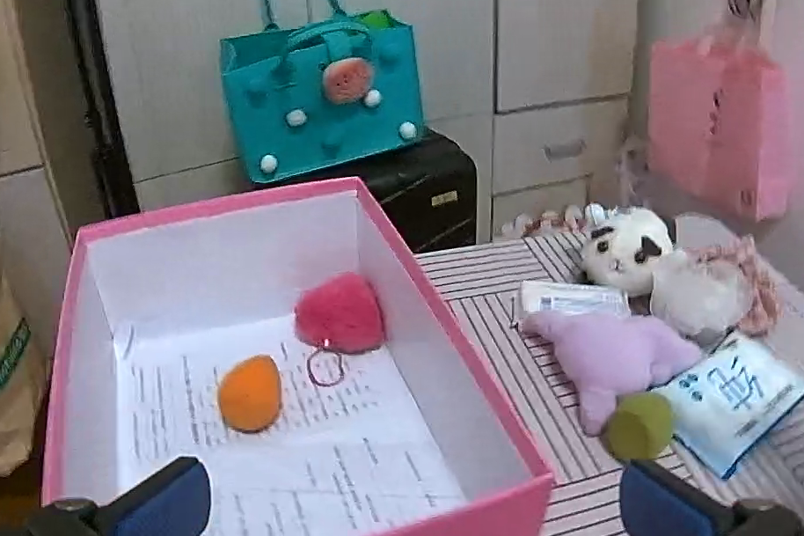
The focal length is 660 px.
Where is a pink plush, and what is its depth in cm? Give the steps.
Position in the image: (338, 314)
Edges: (339, 275), (339, 352)
Span in pixels = 352 - 275 = 77 px
Actual span: about 5.6 cm
Distance = focal length * actual span / span in pixels = 660 * 5.6 / 77 = 48.0 cm
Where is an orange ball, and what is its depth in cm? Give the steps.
Position in the image: (250, 393)
Edges: (247, 360), (252, 432)
Span in pixels = sqrt((252 - 247)^2 + (432 - 360)^2) = 72 px
Actual span: about 4.6 cm
Distance = focal length * actual span / span in pixels = 660 * 4.6 / 72 = 42.2 cm
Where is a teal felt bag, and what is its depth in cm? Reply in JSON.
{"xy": [317, 96], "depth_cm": 93.6}
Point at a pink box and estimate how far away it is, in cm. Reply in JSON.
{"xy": [176, 275], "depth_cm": 45.2}
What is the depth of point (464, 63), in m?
1.186
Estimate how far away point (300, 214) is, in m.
0.461
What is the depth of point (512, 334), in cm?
49.3
